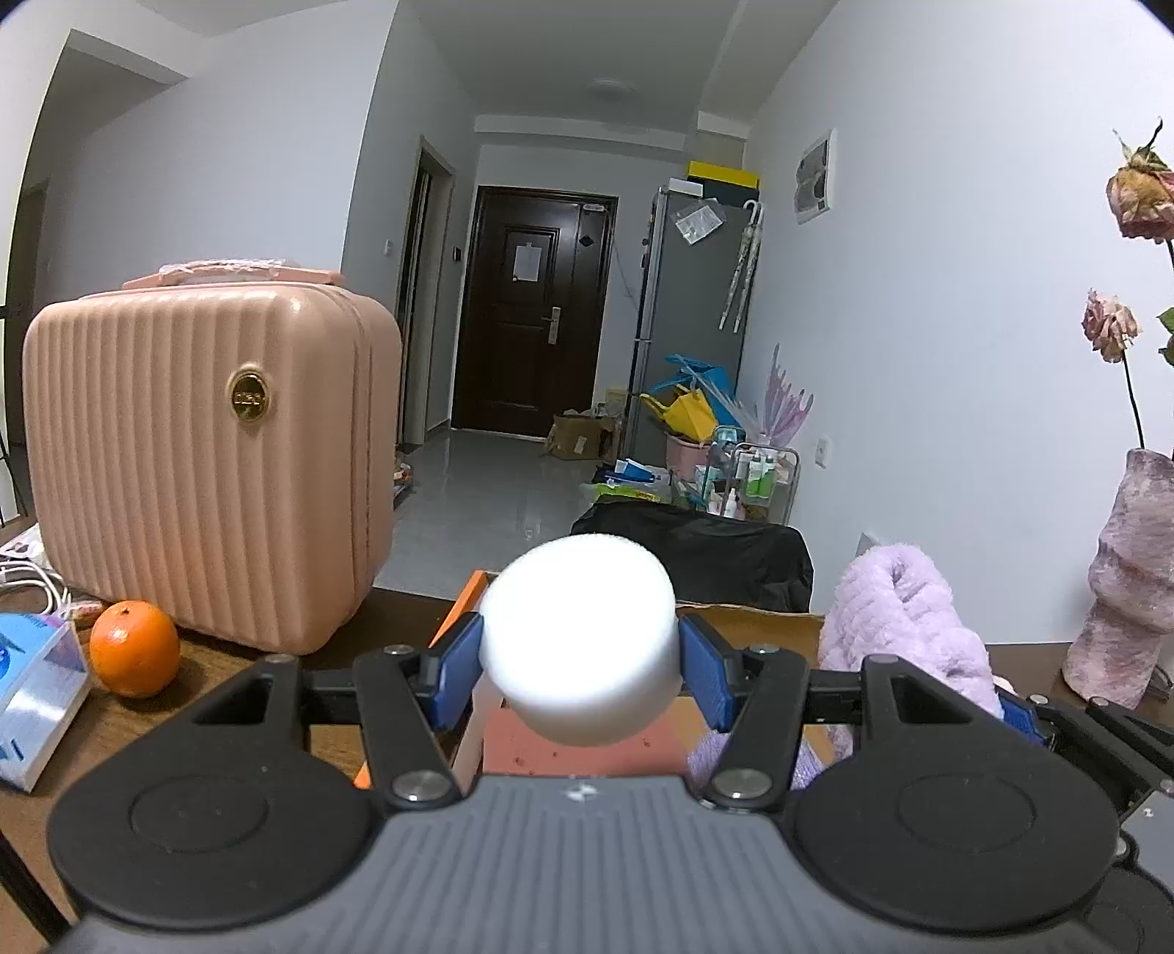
(1) Could you figure out which of the pink suitcase seen at [213, 425] and the white foam cylinder seen at [580, 650] is farther away?
Solution: The pink suitcase.
(2) Could you tell me the width of the white foam cylinder seen at [580, 650]? Give it in cm.
Solution: 5.0 centimeters.
